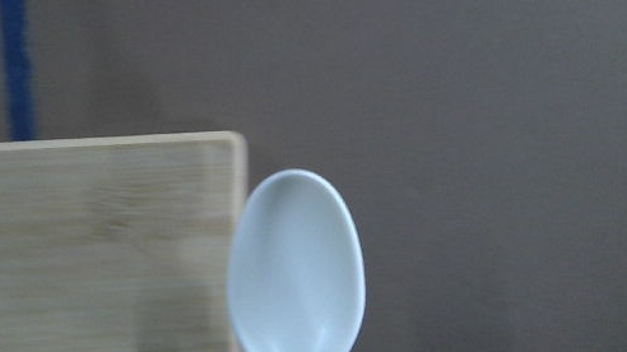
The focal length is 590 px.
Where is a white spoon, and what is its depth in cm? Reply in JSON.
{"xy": [296, 281], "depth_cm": 15.3}
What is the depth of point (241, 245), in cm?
15.5
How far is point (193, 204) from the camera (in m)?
0.206
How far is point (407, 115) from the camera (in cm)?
22.7
